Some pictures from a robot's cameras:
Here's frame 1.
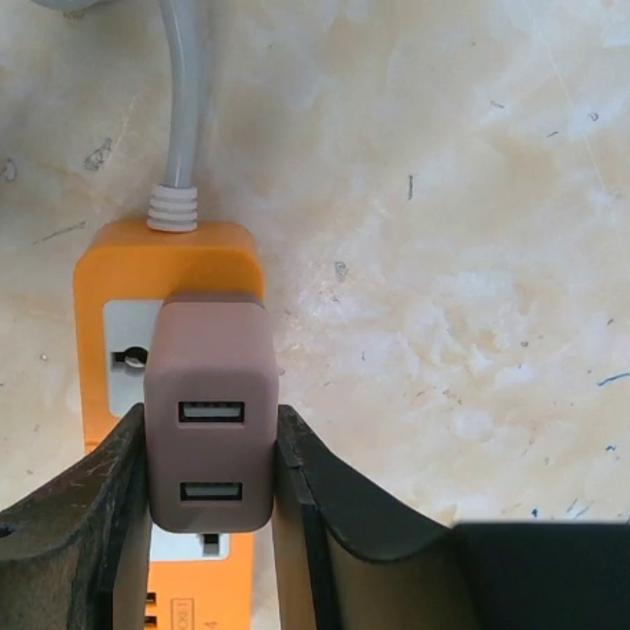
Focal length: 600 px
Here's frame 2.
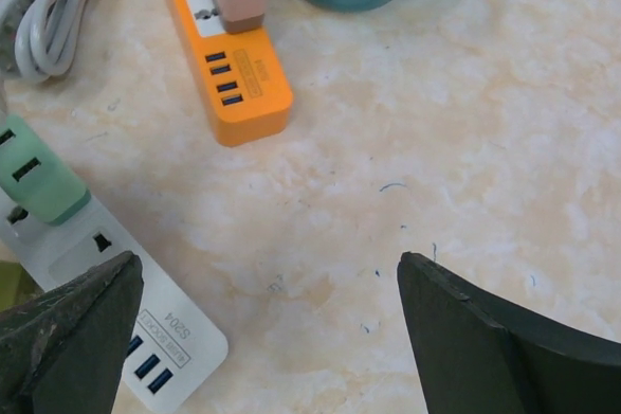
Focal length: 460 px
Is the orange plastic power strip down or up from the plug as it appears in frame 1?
up
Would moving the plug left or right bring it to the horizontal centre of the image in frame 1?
right
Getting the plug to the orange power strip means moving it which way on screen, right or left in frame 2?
right
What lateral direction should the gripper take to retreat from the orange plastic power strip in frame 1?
right
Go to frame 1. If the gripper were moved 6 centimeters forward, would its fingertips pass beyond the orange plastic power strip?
yes
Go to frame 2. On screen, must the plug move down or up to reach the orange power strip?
up
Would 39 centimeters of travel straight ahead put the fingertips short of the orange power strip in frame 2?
no
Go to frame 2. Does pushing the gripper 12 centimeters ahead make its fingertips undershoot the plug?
no
